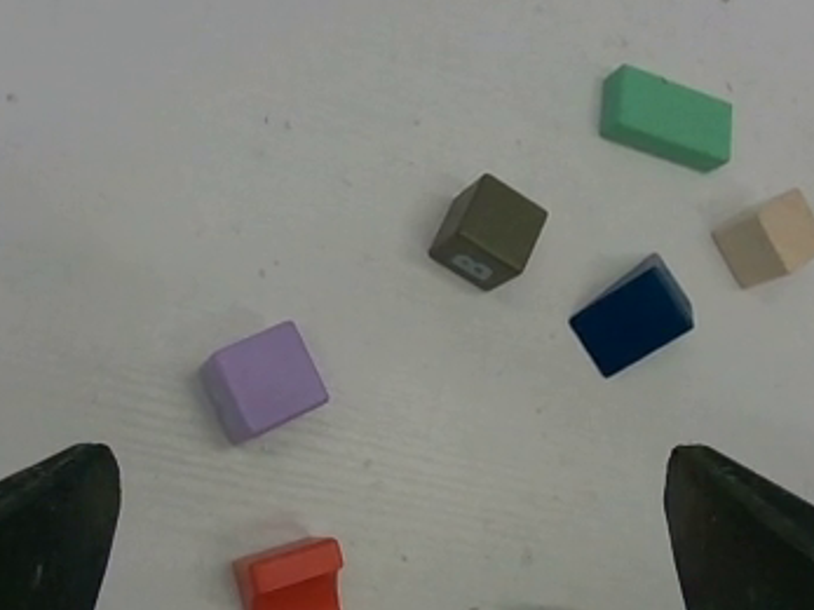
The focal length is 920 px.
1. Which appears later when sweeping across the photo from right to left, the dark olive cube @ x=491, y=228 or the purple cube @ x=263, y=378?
The purple cube
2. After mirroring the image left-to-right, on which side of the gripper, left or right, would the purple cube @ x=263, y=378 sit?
Right
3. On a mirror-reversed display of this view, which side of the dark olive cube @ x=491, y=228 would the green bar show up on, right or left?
Left
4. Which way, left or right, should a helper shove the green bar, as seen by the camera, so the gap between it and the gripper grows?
Right
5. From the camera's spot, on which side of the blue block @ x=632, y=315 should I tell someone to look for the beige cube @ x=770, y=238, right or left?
Right
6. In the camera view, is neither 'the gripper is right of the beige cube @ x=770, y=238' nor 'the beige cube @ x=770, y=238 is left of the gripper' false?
No
